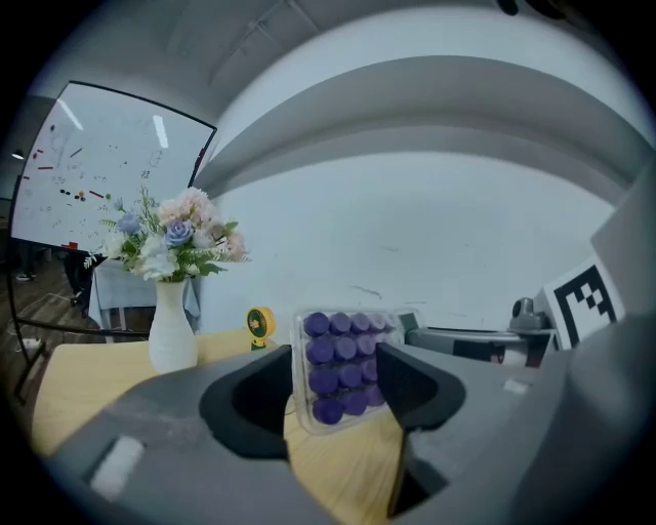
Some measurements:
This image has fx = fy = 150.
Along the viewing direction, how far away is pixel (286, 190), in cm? 48.5
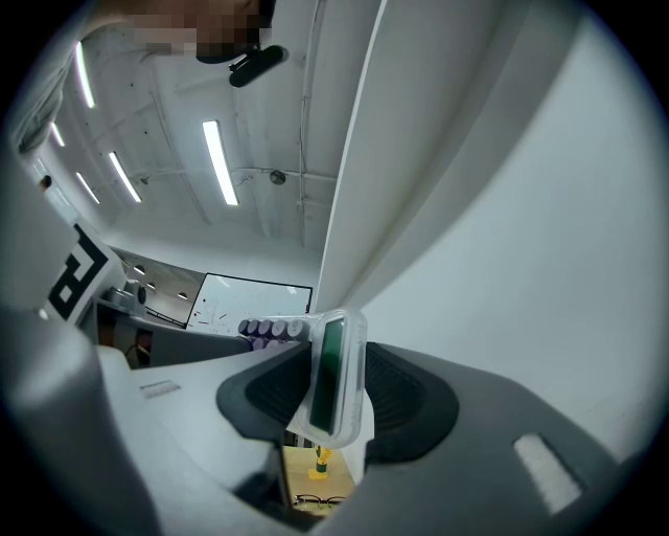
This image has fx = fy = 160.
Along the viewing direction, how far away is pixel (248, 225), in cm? 305.4
